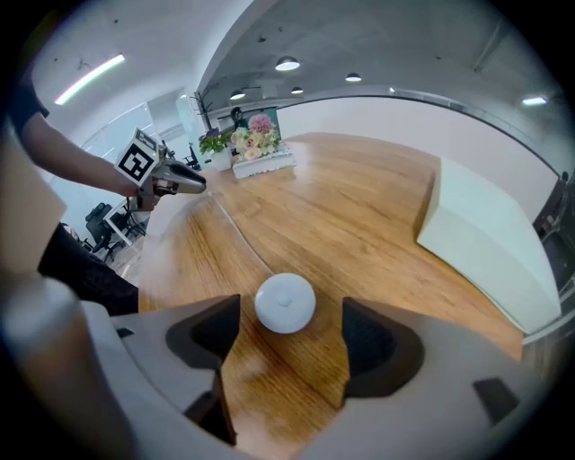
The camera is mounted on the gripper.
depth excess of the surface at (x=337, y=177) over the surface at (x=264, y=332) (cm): 17.4
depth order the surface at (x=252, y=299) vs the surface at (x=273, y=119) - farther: surface at (x=273, y=119)
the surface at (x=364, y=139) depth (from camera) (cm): 55.2
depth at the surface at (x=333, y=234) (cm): 16.4
